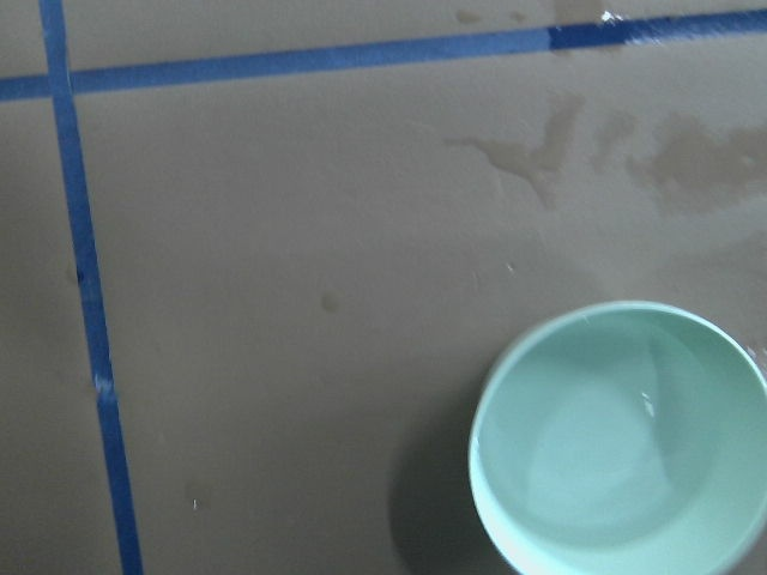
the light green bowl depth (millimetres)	250
